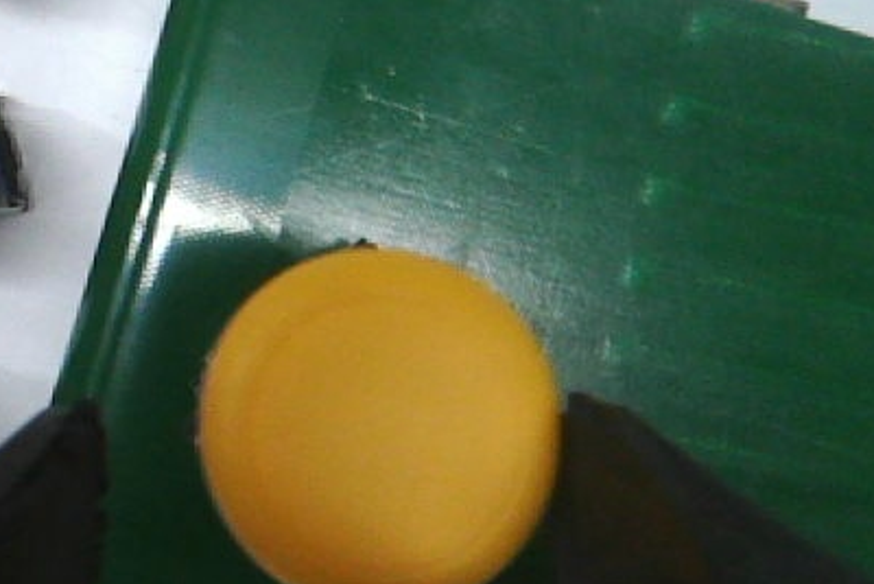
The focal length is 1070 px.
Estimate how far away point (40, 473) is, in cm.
10.4
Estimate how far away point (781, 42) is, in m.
0.194
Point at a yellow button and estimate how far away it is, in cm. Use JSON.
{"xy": [381, 396], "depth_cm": 12.2}
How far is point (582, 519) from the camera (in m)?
0.115
